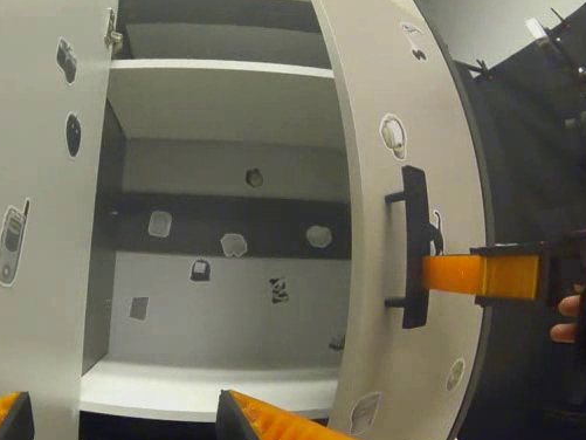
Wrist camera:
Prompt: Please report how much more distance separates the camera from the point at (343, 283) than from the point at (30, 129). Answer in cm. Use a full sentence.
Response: The additional distance from the camera to the point at (343, 283), beyond the point at (30, 129), is 52.6 cm.

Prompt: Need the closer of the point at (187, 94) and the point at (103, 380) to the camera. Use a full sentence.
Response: Between the point at (187, 94) and the point at (103, 380), the one that comes first in depth is the point at (103, 380).

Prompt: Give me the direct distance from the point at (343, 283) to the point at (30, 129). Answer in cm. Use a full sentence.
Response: Measured point to point, the point at (343, 283) and the point at (30, 129) are 62.6 cm apart.

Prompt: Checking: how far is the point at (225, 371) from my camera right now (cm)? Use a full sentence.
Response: The distance from the camera to the point at (225, 371) is 56.5 cm.

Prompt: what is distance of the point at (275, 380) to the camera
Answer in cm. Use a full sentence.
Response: The depth of the point at (275, 380) is 53.1 cm.

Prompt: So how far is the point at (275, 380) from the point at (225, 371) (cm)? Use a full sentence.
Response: The distance from the point at (275, 380) to the point at (225, 371) is 9.2 cm.

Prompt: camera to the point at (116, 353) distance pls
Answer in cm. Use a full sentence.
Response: Relative to the camera, the point at (116, 353) sits at a depth of 57.6 cm.

